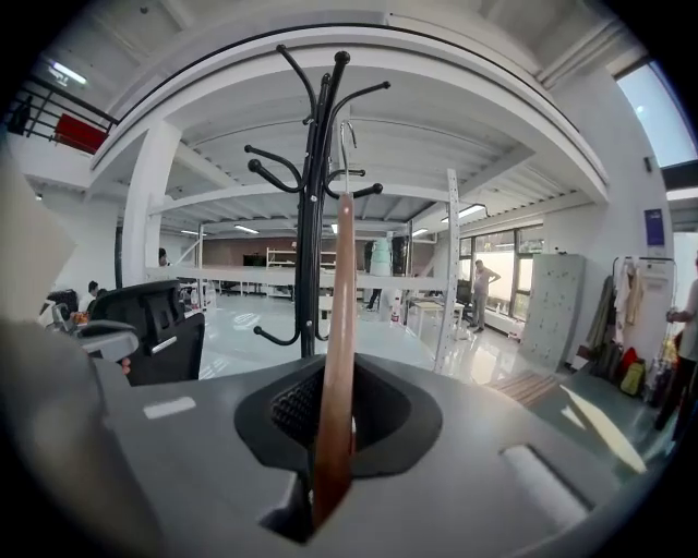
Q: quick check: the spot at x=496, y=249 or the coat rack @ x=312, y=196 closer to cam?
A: The coat rack @ x=312, y=196
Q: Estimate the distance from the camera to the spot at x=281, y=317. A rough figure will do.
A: ~132 centimeters
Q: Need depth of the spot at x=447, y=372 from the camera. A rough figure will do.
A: ~197 centimeters
